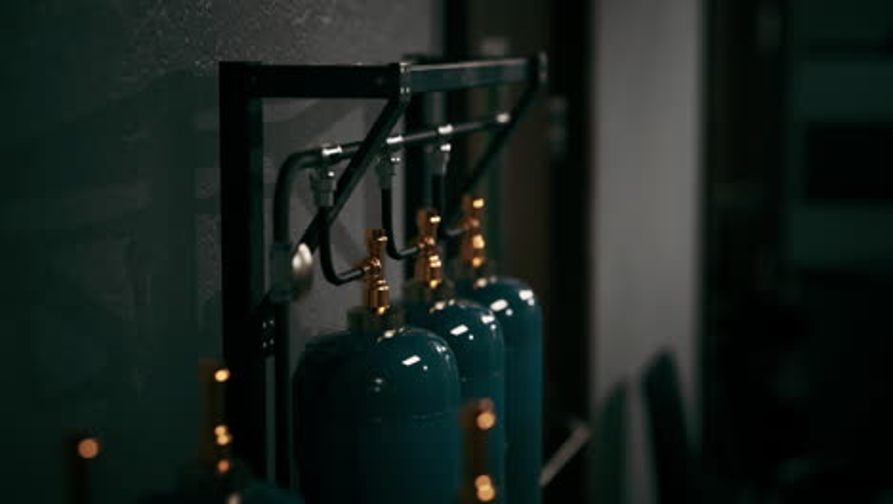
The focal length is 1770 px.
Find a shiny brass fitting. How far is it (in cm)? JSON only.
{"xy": [374, 273], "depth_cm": 251.7}
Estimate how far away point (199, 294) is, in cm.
254.1
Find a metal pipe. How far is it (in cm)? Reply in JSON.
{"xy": [348, 155], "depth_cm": 252.3}
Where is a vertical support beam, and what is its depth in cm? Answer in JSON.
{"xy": [243, 258], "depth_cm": 251.9}
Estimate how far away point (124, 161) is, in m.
2.359
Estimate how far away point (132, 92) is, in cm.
236.4
